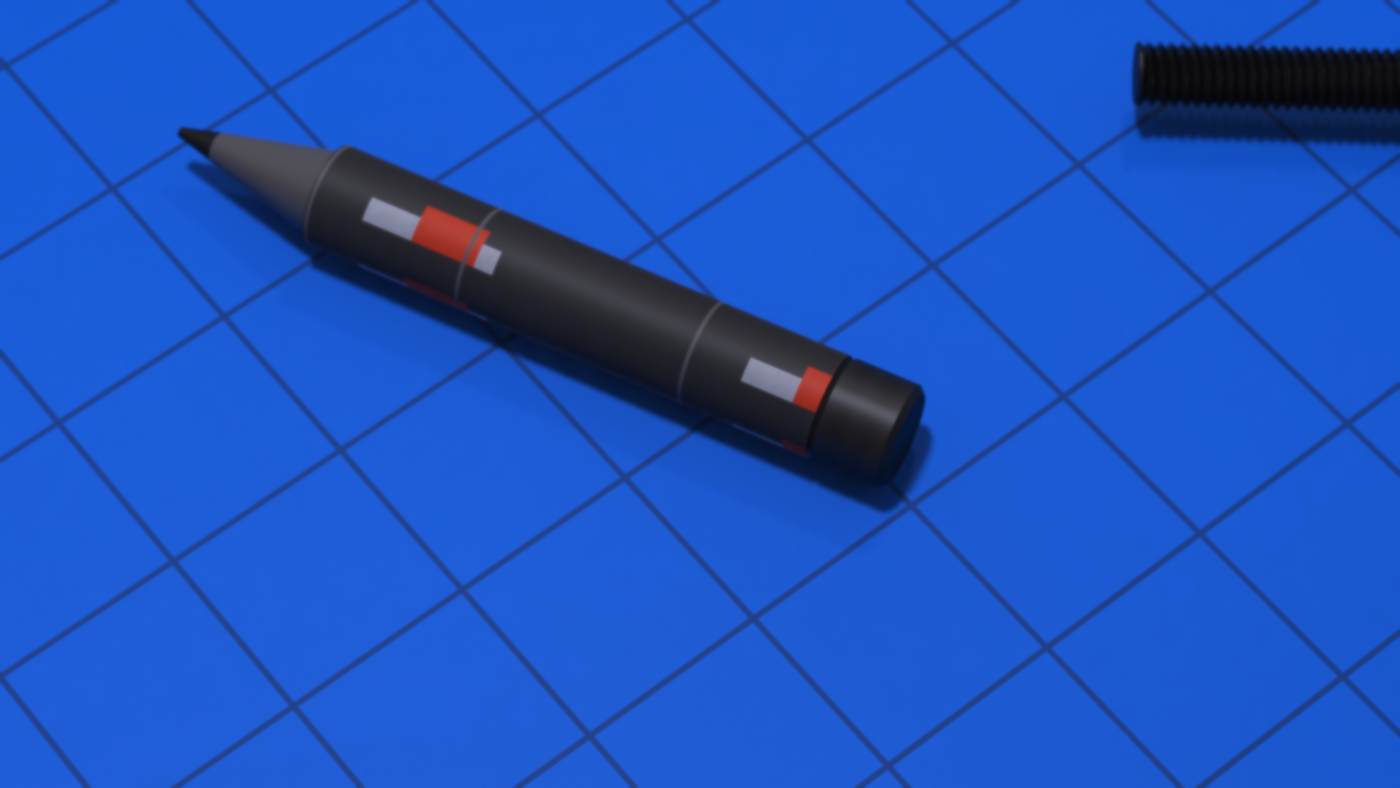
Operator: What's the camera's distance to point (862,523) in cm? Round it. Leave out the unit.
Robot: 52
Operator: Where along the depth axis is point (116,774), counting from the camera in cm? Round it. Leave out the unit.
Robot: 50
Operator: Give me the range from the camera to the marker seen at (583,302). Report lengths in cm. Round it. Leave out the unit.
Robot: 52
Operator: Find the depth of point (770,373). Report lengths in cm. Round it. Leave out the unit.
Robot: 51
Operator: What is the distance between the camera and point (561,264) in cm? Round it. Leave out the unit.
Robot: 52
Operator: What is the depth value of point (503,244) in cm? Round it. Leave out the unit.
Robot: 52
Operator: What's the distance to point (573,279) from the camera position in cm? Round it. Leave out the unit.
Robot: 52
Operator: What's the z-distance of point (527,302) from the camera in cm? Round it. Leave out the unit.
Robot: 52
